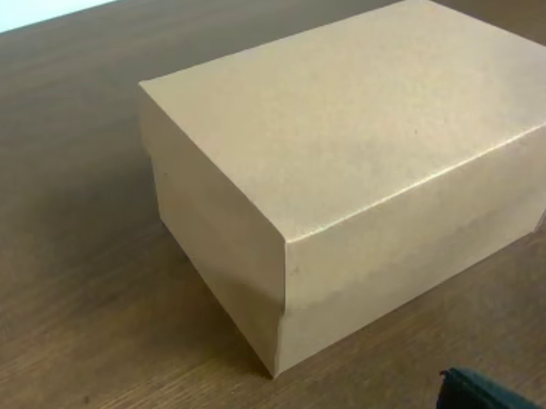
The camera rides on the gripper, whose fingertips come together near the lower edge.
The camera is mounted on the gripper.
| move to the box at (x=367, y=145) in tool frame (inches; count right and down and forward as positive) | [2.8, -0.2, 5.2] |
